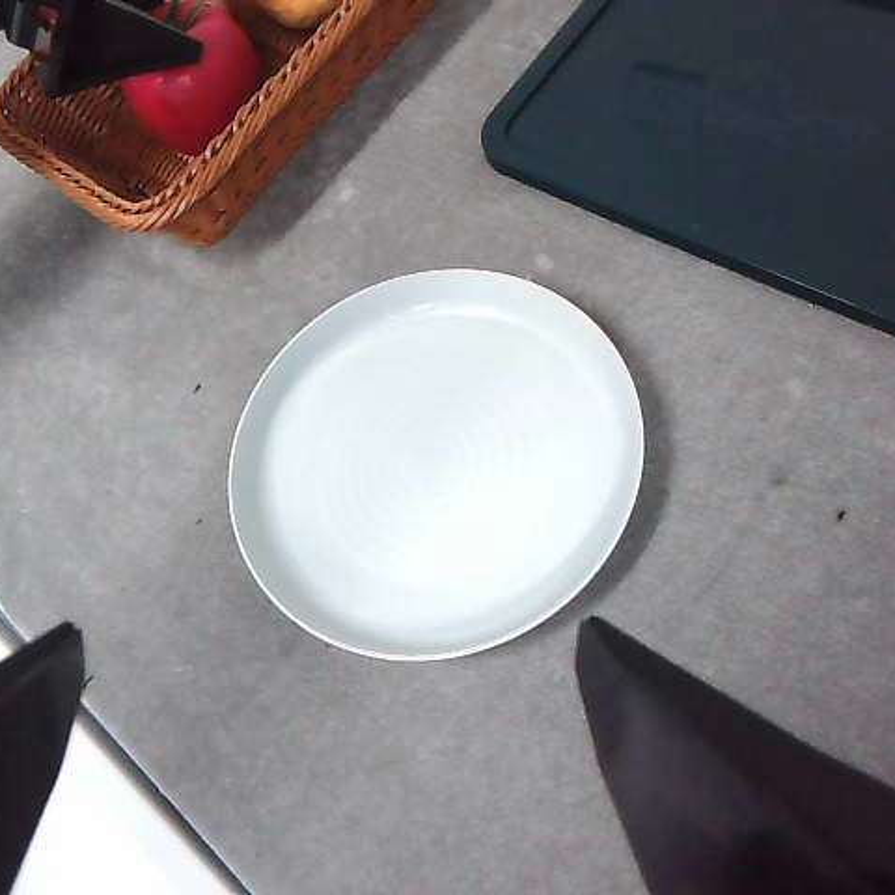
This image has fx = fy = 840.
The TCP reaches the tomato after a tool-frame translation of 8.0 centimeters to the left, 8.0 centimeters up and 39.9 centimeters forward.
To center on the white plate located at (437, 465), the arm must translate right.
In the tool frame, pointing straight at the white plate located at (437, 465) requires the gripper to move down.
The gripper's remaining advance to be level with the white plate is 24.7 centimeters.
